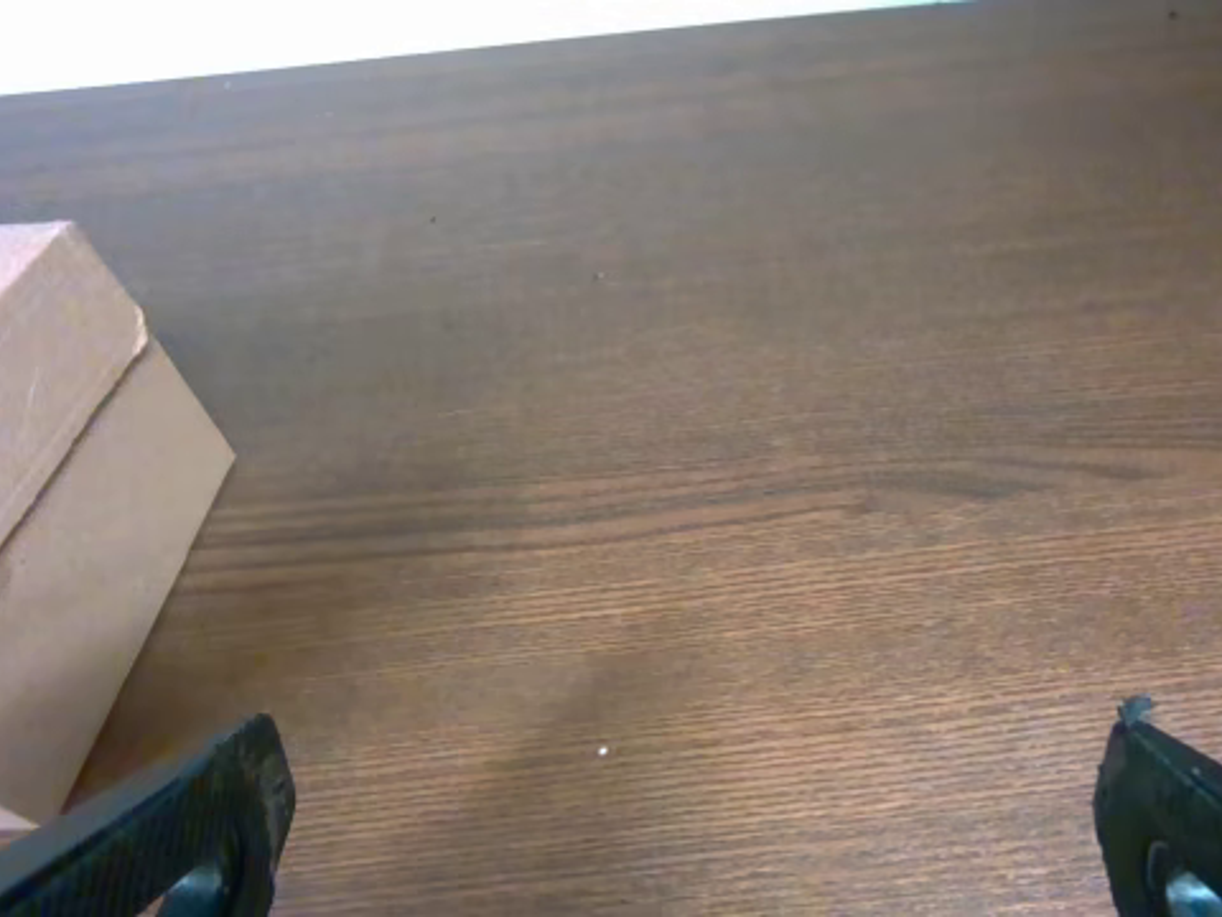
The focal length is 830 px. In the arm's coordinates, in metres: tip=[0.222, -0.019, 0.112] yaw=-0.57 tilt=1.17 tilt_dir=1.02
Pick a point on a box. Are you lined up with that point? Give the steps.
Box: at (16, 513)
Spot straight below the gripper: below the image
Gap right in the image ≈ -0.175 m
Gap up in the image ≈ 0.090 m
Image right, in the arm's axes = (cos(yaw), sin(yaw)) = (cos(-0.57), sin(-0.57)) = (0.842, -0.540)
Image up, in the arm's axes = (-sin(yaw), cos(yaw)) = (0.540, 0.842)
Move = gap right × image right + gap up × image up = -0.175 × (0.842, -0.540) + 0.090 × (0.540, 0.842) = (-0.099, 0.170) m
Target = tip + move = (0.222, -0.019) + (-0.099, 0.170) = (0.123, 0.151) m
Length of the move = √((-0.099)² + 0.170²) = 0.197 m
Lined up (within 0.02 m)? 0.197 ≥ 0.02, so no
